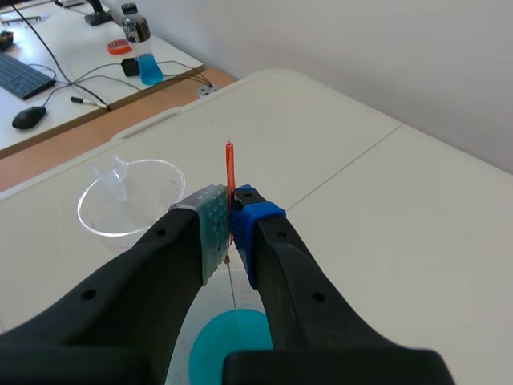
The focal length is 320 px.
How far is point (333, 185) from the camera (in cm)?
40.2
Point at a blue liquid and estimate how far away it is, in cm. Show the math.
Location: (150, 74)
Edges: (140, 74), (157, 65)
Size in the image = sqrt((157 - 140)^2 + (74 - 65)^2) = 19 px
True size ≈ 6.1 cm
Distance = focal length * true size / size in the image = 320 * 6.1 / 19 = 102.7 cm
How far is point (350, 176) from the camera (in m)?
0.411
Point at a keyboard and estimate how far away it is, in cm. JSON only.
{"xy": [20, 79], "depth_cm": 103.1}
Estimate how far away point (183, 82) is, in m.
1.014
